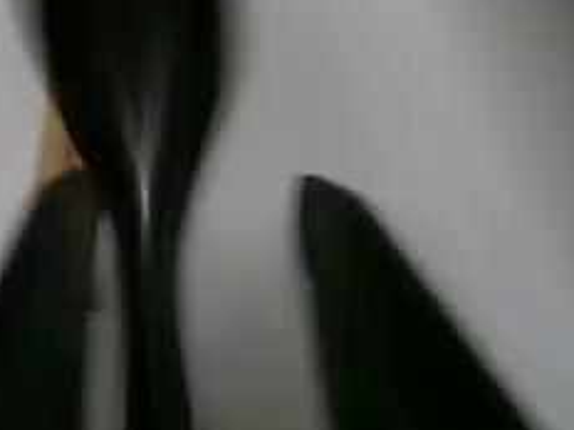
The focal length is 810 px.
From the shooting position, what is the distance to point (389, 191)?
0.169 meters

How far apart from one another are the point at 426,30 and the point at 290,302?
0.064m

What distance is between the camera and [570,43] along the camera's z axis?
18.2cm

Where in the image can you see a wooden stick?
[58,147]

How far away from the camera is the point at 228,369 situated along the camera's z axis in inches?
6.23

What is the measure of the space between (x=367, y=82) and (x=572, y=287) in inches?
2.26

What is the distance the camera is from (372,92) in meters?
0.172

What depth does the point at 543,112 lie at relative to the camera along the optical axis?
0.178m

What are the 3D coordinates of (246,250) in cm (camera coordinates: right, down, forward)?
(-0.9, 0.7, 16.2)

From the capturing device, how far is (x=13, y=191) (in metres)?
0.155

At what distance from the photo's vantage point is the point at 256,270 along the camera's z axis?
0.162 meters

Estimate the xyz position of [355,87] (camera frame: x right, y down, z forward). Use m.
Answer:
(0.013, -0.026, 0.172)

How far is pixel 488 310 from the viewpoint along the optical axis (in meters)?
0.169

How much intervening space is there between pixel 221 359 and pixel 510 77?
0.274 ft
